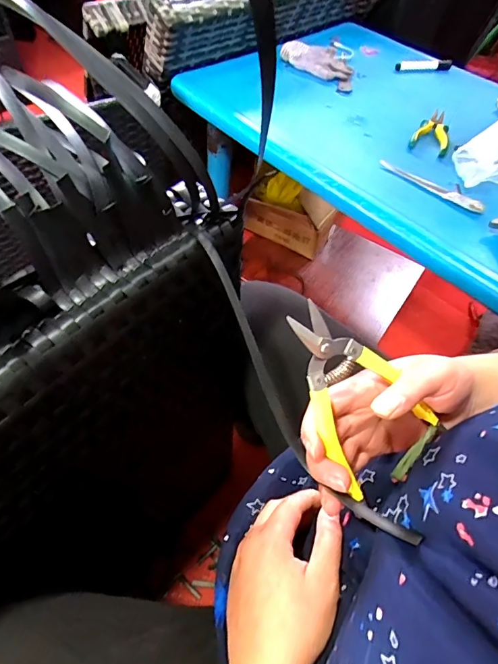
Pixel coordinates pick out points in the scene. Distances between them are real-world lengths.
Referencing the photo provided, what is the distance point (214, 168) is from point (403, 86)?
49.4 cm

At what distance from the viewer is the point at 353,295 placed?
1.250 meters

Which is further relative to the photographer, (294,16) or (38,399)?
(294,16)

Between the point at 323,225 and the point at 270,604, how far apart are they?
106.7 cm

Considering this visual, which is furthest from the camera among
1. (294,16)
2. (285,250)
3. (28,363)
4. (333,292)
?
(285,250)

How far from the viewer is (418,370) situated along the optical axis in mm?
273

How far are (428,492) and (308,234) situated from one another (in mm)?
1065

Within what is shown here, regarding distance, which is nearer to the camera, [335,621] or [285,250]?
[335,621]

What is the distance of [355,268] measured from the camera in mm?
1294

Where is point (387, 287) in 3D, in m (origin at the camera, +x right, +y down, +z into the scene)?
(0.427, -0.140, 1.274)

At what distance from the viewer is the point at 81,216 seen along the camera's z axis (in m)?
0.250

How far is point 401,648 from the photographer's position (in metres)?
0.184

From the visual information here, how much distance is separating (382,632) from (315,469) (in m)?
0.090

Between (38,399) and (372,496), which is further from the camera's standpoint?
(372,496)

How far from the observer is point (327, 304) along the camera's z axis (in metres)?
1.212

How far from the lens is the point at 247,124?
807 millimetres

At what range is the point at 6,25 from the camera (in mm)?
1611

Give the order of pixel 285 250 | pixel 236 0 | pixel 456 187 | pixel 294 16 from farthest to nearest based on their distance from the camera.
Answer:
pixel 285 250, pixel 294 16, pixel 236 0, pixel 456 187

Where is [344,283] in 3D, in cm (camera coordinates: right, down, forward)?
(29.2, -14.9, 126.3)

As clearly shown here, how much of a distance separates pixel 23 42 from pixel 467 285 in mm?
2580

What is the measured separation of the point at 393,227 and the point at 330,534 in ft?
1.590

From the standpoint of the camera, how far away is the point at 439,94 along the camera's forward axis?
90.1 centimetres

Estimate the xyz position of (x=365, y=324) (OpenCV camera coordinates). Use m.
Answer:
(0.335, -0.022, 1.192)
